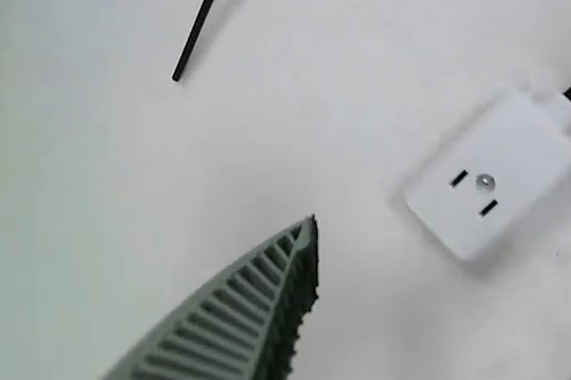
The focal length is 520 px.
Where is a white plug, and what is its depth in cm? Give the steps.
Pixel: (516, 152)
Edge pixels: (432, 231), (570, 102)
Apparent size = sqrt((570 - 432)^2 + (231 - 102)^2) = 189 px
Actual size ≈ 5.4 cm
Depth = focal length * actual size / apparent size = 520 * 5.4 / 189 = 14.9 cm
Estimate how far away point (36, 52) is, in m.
0.25
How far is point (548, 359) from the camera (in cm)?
17.1
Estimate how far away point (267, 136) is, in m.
0.20
